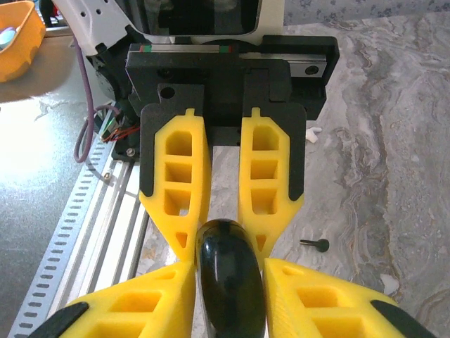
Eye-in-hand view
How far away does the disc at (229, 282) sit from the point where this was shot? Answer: Approx. 0.078 m.
